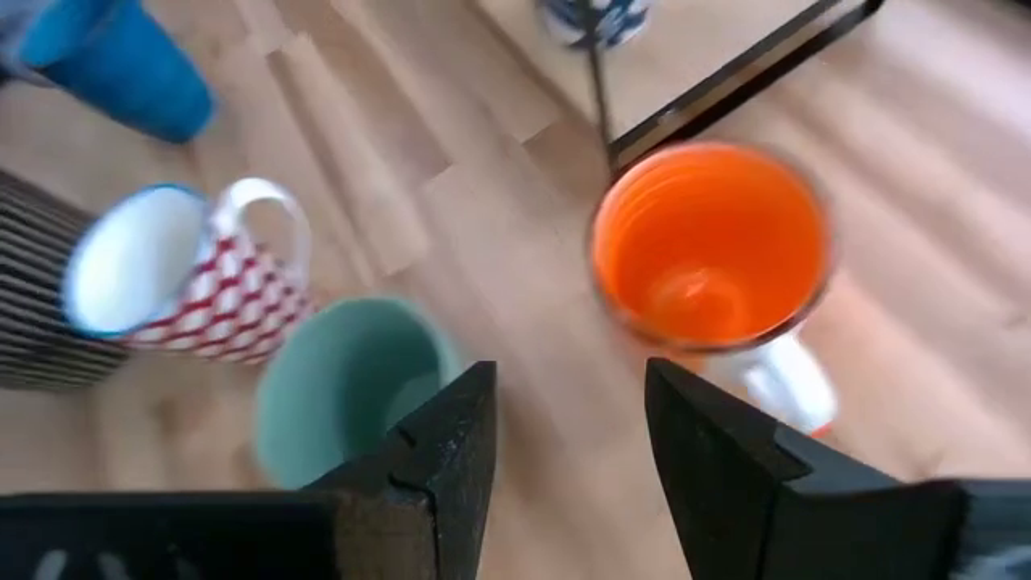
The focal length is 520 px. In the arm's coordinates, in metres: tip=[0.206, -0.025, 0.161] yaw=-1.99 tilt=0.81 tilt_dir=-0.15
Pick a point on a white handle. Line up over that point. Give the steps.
White handle: at (785, 381)
Spot straight below the gripper: (643, 463)
Gap right in the picture ≈ 0.058 m
Gap up in the picture ≈ 0.018 m
Picture right, in the arm's axes = (cos(yaw), sin(yaw)) = (cos(-1.99), sin(-1.99)) = (-0.407, -0.913)
Picture up, in the arm's axes = (-sin(yaw), cos(yaw)) = (0.913, -0.407)
Move = gap right · picture right + gap up · picture up = 0.058 · (-0.407, -0.913) + 0.018 · (0.913, -0.407) = (-0.007, -0.060) m
Goal = tip + move = (0.206, -0.025) + (-0.007, -0.060) = (0.199, -0.085) m
Distance to move = √((-0.007)² + (-0.060)²) = 0.060 m
Lined up before moving (within 0.02 m)? 0.060 ≥ 0.02, so no
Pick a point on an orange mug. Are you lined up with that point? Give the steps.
Orange mug: at (711, 232)
Spot straight below the gripper: (643, 463)
Gap right in the picture ≈ 0.044 m
Gap up in the picture ≈ 0.094 m
Picture right, in the arm's axes = (cos(yaw), sin(yaw)) = (cos(-1.99), sin(-1.99)) = (-0.407, -0.913)
Picture up, in the arm's axes = (-sin(yaw), cos(yaw)) = (0.913, -0.407)
Move = gap right · picture right + gap up · picture up = 0.044 · (-0.407, -0.913) + 0.094 · (0.913, -0.407) = (0.068, -0.078) m
Goal = tip + move = (0.206, -0.025) + (0.068, -0.078) = (0.274, -0.103) m
Distance to move = √(0.068² + (-0.078)²) = 0.103 m
Lined up (within 0.02 m)? 0.103 ≥ 0.02, so no
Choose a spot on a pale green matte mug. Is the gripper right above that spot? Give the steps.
Pale green matte mug: at (366, 361)
Spot straight below the gripper: (643, 463)
Gap right in the picture ≈ -0.130 m
Gap up in the picture ≈ 0.047 m
Picture right, in the arm's axes = (cos(yaw), sin(yaw)) = (cos(-1.99), sin(-1.99)) = (-0.407, -0.913)
Picture up, in the arm's axes = (-sin(yaw), cos(yaw)) = (0.913, -0.407)
Move = gap right · picture right + gap up · picture up = -0.130 · (-0.407, -0.913) + 0.047 · (0.913, -0.407) = (0.096, 0.100) m
Goal = tip + move = (0.206, -0.025) + (0.096, 0.100) = (0.302, 0.075) m
Distance to move = √(0.096² + 0.100²) = 0.139 m
Lined up (within 0.02 m)? 0.139 ≥ 0.02, so no
